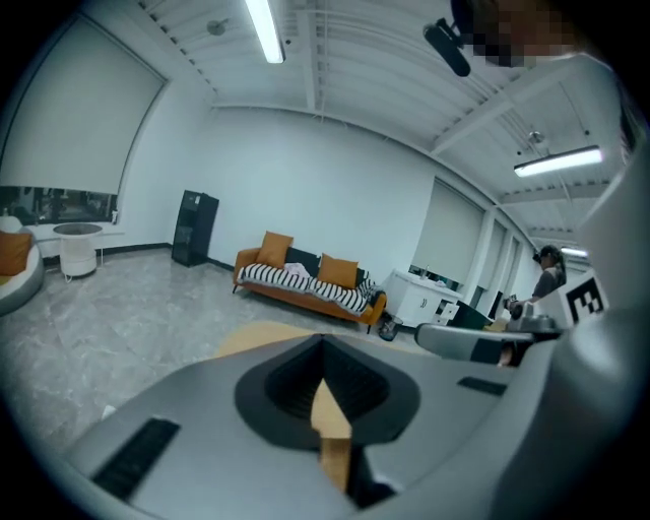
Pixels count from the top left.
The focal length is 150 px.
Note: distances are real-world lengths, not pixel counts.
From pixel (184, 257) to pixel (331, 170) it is 2.5 m.
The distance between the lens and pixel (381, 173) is 2.0 m.
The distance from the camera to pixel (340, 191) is 2.0 m.
